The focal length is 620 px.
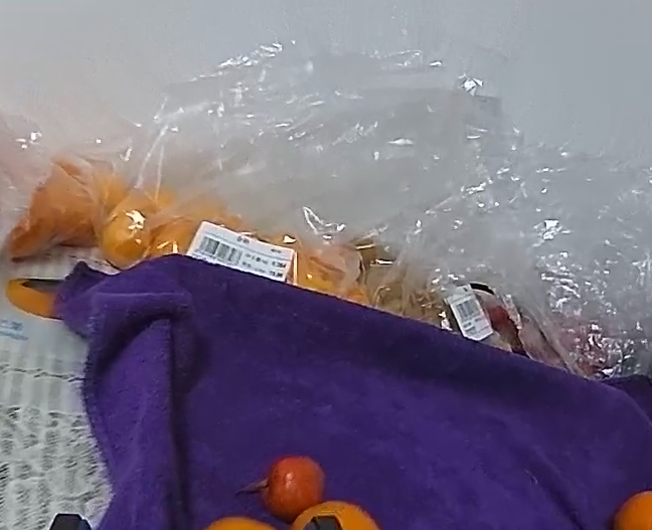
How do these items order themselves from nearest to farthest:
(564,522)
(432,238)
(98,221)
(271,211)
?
(564,522) → (98,221) → (271,211) → (432,238)

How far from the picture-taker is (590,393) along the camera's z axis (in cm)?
38.2

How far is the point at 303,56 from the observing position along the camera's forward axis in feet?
1.26

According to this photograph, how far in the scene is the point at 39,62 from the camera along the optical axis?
0.37 meters

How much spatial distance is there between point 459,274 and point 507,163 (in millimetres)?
103

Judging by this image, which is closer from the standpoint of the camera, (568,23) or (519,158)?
(519,158)

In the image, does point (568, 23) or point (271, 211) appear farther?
point (568, 23)

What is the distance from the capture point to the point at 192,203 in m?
0.36

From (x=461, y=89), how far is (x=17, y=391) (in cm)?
28.7

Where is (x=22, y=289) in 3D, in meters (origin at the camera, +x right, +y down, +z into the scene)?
(-0.147, 0.009, 0.278)

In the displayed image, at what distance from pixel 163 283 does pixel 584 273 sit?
13.02 inches

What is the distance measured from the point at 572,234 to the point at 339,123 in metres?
0.19

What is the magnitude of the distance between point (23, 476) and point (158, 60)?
296 mm

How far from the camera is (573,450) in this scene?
361 millimetres

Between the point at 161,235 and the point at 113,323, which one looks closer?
the point at 113,323

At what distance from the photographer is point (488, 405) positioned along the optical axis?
0.36 m

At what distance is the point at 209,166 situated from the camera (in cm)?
37.7

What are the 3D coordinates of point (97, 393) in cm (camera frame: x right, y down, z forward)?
(-8.3, 4.6, 21.1)

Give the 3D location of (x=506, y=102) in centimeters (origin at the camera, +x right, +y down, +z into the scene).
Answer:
(15.7, -14.1, 50.4)

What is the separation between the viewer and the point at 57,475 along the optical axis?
190mm

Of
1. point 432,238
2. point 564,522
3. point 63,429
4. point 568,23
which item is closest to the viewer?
point 63,429

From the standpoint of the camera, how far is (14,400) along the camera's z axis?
0.21 m

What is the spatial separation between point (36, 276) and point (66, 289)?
33mm
